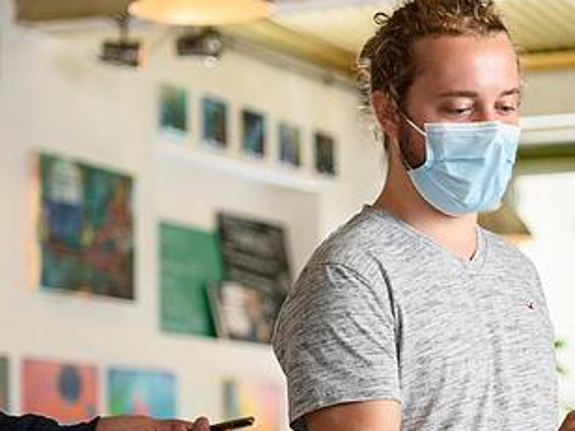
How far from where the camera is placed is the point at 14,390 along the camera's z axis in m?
8.43

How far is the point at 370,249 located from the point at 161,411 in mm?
7311

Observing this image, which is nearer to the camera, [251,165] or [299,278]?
[299,278]

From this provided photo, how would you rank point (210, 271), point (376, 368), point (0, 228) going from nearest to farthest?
point (376, 368) → point (0, 228) → point (210, 271)

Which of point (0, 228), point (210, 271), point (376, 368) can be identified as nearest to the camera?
point (376, 368)

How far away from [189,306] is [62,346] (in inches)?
57.1

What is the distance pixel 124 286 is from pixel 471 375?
6.98 meters

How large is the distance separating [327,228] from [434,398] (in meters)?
8.89

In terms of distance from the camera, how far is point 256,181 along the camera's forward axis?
1107 centimetres

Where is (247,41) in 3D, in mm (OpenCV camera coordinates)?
(-215, -936, 10531)

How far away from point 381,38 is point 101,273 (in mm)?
6619

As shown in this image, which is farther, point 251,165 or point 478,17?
point 251,165

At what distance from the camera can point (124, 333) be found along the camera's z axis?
9402 millimetres

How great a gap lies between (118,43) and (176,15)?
199cm

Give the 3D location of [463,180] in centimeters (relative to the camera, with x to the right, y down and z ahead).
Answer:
(23, -5, 258)

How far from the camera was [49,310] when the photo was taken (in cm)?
878

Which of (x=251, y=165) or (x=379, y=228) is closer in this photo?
(x=379, y=228)

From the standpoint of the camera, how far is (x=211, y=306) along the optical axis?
1035cm

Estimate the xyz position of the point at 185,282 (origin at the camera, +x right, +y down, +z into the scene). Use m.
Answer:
(-0.53, 0.35, 10.19)

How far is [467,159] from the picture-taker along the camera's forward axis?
2.58m

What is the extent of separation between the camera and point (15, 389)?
8452mm

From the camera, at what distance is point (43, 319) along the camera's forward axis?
874 centimetres

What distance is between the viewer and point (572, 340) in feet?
40.2
